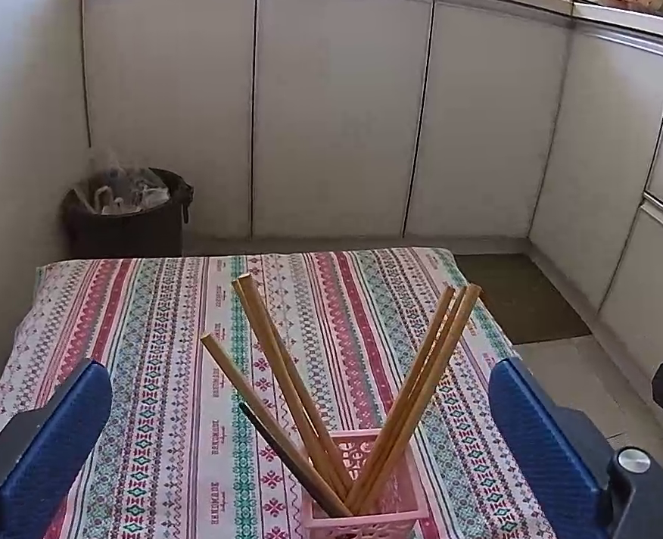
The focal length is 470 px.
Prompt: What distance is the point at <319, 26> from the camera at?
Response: Approximately 92.1cm.

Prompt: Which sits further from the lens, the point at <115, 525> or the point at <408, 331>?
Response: The point at <408, 331>.

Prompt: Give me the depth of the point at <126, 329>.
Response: Approximately 50.6cm.

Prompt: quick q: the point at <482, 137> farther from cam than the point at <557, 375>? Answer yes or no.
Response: Yes.

